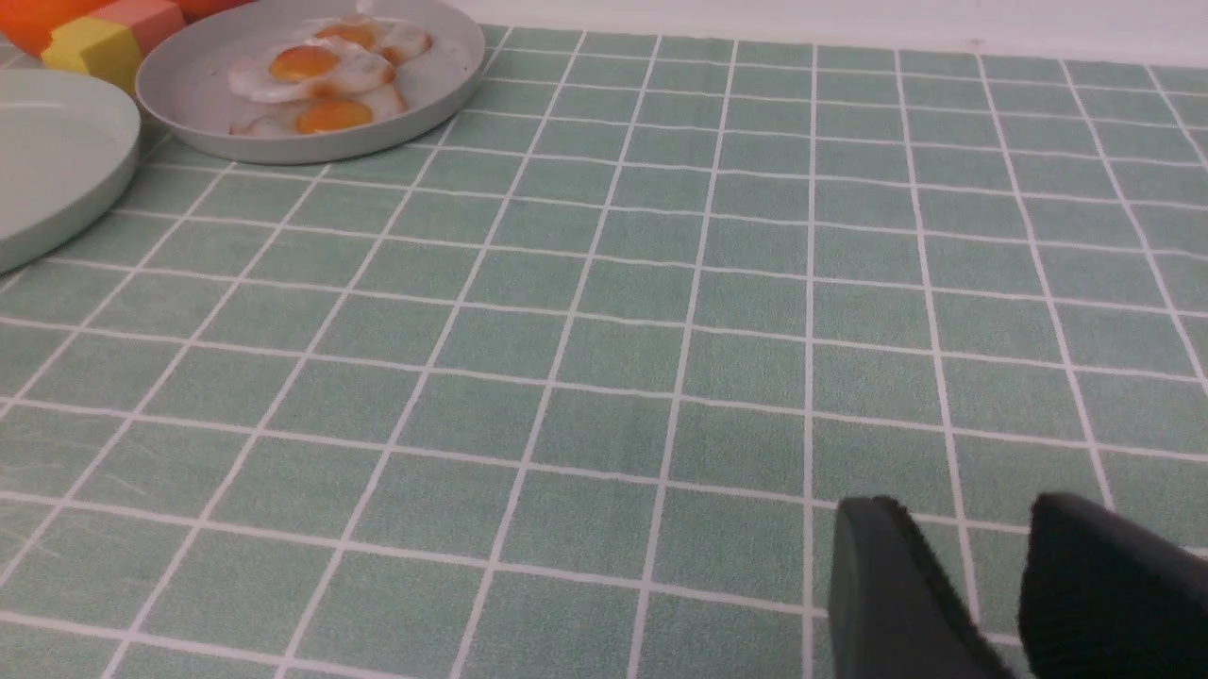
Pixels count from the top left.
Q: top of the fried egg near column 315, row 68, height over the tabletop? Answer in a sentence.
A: Measured up from the tabletop, the highest point of the fried egg near column 315, row 68 is at 0.019 m.
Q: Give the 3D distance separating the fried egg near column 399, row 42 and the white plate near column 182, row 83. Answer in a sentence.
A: The distance of the fried egg near column 399, row 42 from the white plate near column 182, row 83 is about 0.122 m.
